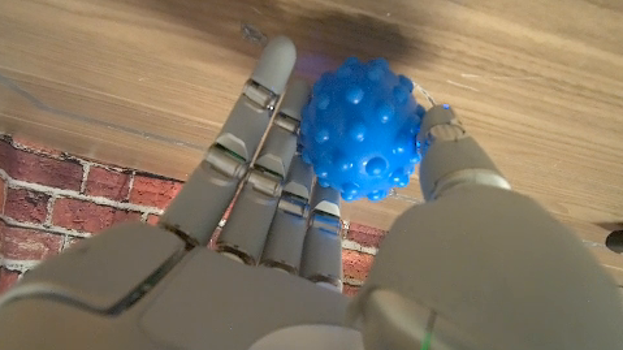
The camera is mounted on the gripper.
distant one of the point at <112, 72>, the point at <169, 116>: The point at <169, 116>
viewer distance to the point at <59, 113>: 34 cm
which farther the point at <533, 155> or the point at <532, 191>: The point at <532, 191>
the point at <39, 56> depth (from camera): 22 cm
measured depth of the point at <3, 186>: 48 cm
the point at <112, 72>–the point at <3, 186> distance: 48 cm
